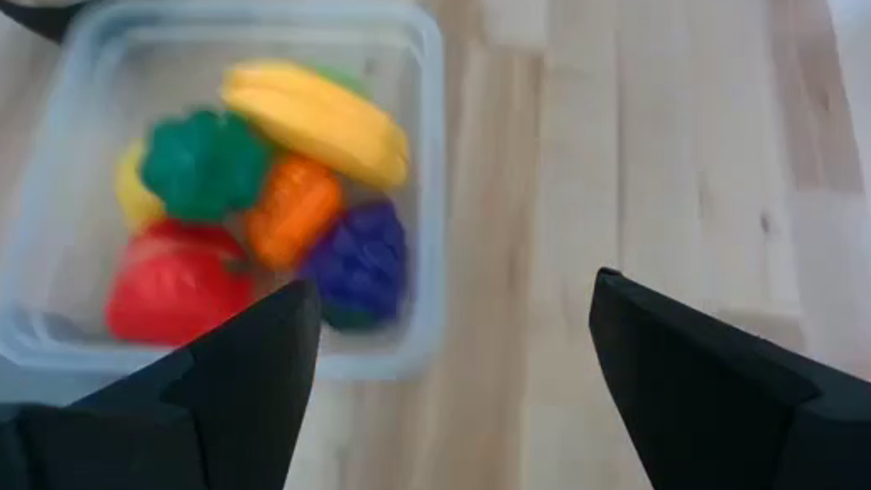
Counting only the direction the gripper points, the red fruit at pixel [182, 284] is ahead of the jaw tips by 96 mm.
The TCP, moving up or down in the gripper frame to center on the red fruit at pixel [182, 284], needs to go 49 mm down.
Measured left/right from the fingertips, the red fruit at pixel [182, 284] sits 98 mm left.
